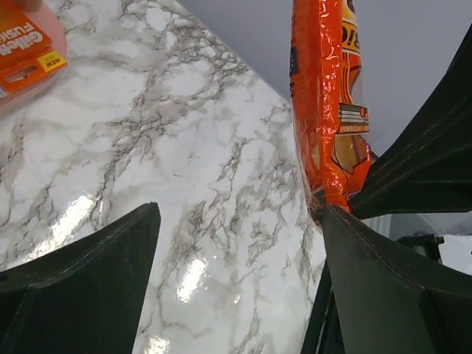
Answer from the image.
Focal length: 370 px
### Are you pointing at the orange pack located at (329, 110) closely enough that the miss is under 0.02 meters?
No

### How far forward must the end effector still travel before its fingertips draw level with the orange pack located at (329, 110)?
The orange pack located at (329, 110) is 37 millimeters ahead.

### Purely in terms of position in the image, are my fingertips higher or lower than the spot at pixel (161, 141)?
The fingertips are lower in the image.

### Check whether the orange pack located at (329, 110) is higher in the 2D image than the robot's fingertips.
Yes.

